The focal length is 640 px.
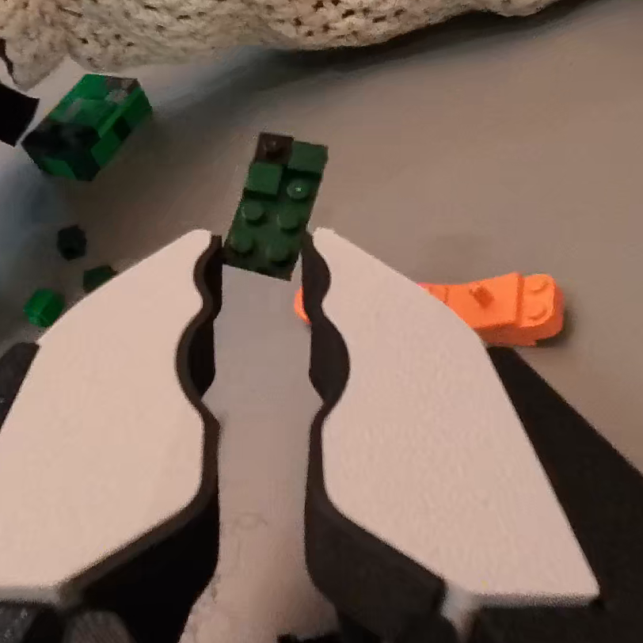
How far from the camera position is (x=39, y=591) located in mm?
62

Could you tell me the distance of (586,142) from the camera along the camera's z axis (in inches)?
8.29

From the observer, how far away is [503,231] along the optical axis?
199mm

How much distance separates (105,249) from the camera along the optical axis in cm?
23.4

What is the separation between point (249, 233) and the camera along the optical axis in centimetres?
13.6

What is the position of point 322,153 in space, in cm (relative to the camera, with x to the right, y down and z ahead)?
(-0.1, -3.8, 14.2)

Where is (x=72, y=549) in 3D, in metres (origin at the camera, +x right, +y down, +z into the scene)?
(-0.026, 0.023, 0.065)

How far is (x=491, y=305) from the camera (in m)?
0.174

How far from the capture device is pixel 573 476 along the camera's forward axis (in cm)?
8.0

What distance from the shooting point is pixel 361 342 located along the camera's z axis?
0.097 metres

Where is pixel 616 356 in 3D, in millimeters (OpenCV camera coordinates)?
(72, 8, 170)

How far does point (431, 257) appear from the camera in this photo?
0.199 meters
